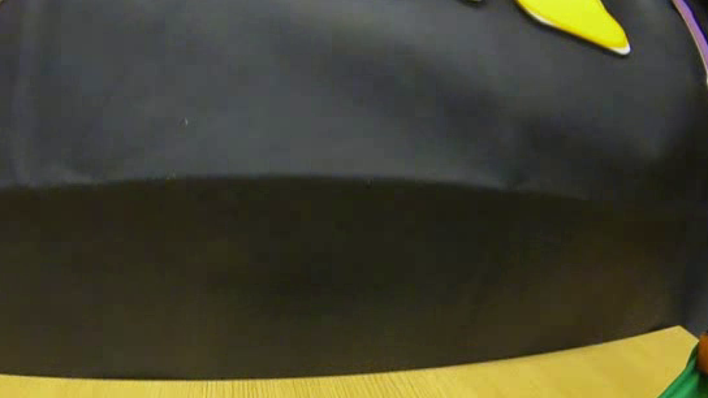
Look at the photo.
(1) what is distance between the spot at pixel (402, 370) and the spot at pixel (43, 141)
(a) 0.545 meters
(b) 0.322 meters
Solution: b
(2) Please report the distance between the lens and the spot at pixel (16, 165).
(a) 0.119 meters
(b) 0.348 meters
(c) 0.204 meters
(d) 0.070 meters
Solution: c
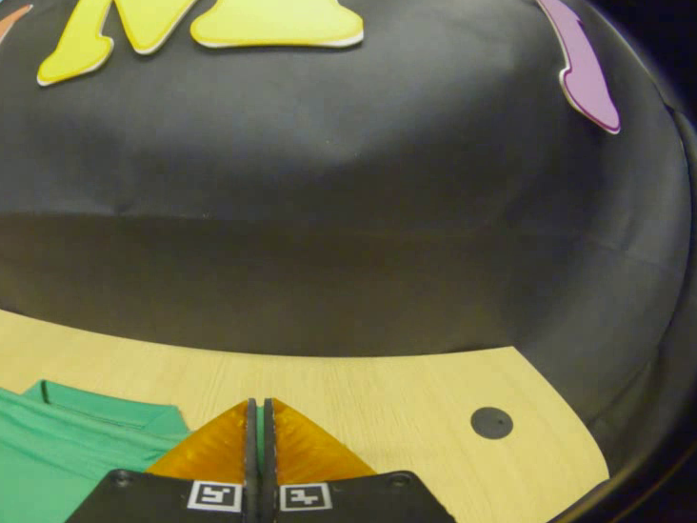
(3) what is distance between the spot at pixel (60, 240) and the spot at pixel (479, 409)
(a) 1.957 meters
(b) 0.965 meters
(c) 0.476 meters
Solution: c
(4) Please report the distance between the lens and the spot at pixel (479, 409).
(a) 0.088 meters
(b) 0.271 meters
(c) 0.155 meters
Solution: b
